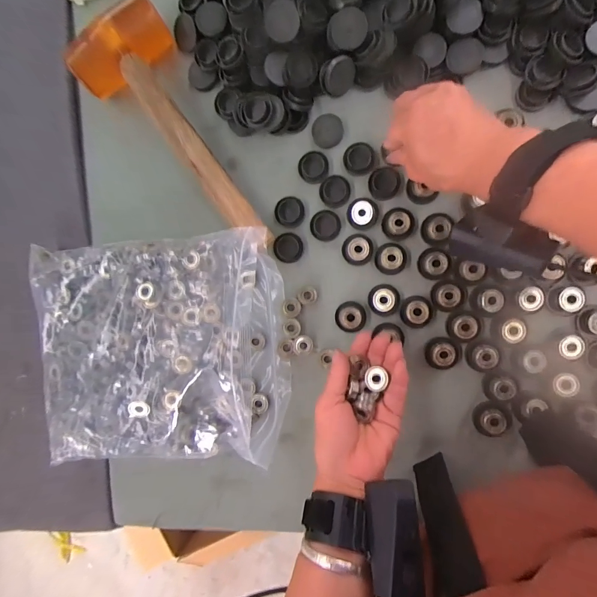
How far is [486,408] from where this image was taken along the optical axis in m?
0.34

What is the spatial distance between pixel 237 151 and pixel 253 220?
0.09 metres

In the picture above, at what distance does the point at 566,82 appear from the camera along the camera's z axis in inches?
12.47

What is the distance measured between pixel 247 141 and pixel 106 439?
0.35 m

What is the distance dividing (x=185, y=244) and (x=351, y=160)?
0.641 ft

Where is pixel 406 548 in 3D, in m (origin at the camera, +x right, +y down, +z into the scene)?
(0.072, 0.167, 0.231)

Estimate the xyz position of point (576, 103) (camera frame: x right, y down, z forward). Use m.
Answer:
(0.256, -0.180, 0.320)

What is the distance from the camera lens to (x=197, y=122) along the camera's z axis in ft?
1.26

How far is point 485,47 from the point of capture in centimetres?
33.1

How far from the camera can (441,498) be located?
29.3 centimetres

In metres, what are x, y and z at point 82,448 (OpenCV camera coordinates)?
(-0.233, 0.162, 0.374)

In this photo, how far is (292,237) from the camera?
37.0cm

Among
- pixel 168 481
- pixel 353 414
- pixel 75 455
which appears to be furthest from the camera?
pixel 168 481

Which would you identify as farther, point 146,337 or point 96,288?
point 96,288

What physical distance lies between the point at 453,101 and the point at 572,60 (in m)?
0.16

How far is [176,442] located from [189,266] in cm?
18.7

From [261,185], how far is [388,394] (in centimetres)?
24.9

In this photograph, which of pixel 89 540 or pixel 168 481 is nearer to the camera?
pixel 168 481

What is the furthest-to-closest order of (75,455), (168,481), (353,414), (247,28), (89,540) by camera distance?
1. (89,540)
2. (168,481)
3. (75,455)
4. (247,28)
5. (353,414)

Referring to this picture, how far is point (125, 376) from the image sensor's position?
0.35 meters

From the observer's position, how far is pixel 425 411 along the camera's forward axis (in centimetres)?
35.4

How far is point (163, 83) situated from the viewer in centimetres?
37.2

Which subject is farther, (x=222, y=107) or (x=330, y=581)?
(x=222, y=107)
